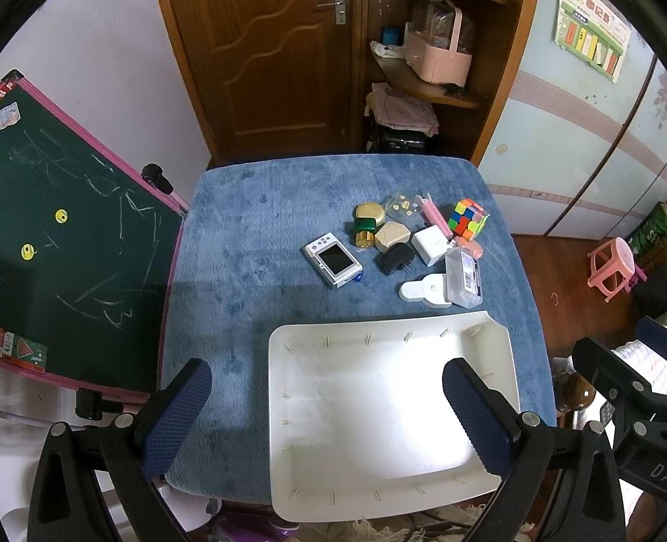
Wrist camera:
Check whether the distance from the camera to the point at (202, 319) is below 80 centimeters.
Yes.
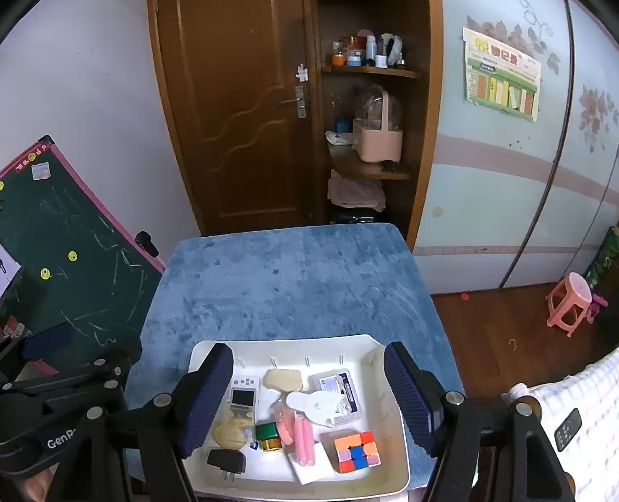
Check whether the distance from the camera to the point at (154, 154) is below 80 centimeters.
No.
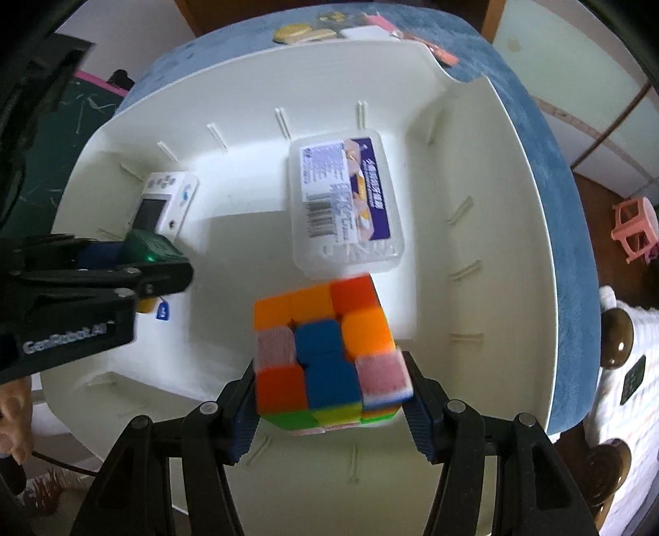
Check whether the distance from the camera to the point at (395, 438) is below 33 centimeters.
Yes.
